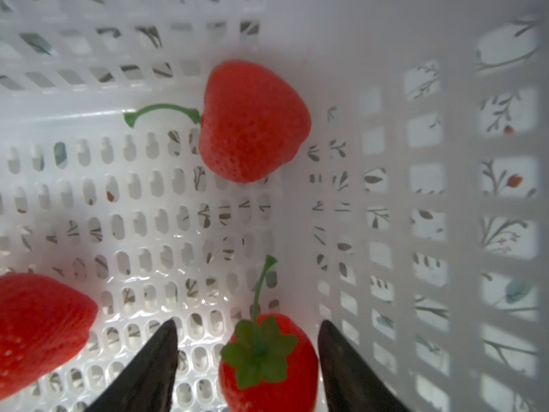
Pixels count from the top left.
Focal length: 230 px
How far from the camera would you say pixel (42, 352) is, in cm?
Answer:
7.6 centimetres
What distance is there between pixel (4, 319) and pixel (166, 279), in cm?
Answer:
5.3 centimetres
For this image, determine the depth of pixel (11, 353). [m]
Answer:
0.069 metres
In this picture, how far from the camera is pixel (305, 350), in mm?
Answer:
90 millimetres
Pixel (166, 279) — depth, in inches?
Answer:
4.0 inches
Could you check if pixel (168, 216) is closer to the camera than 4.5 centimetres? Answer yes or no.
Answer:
no
